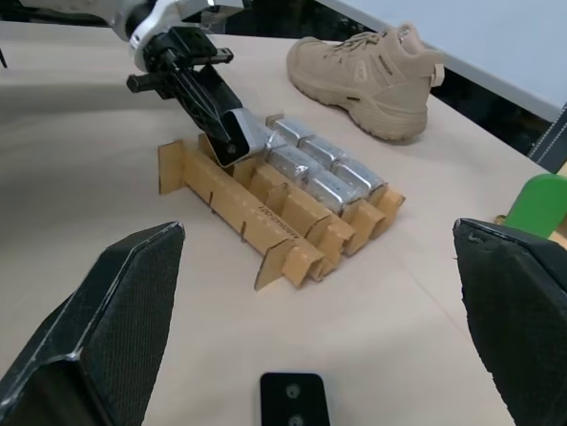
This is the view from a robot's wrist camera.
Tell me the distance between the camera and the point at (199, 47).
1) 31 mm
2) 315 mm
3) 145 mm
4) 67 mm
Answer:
2
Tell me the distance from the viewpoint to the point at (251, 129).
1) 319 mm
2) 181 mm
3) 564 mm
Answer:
1
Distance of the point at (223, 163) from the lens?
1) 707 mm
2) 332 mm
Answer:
2
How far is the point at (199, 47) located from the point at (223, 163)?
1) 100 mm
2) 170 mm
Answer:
1
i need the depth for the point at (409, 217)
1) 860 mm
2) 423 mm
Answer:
2
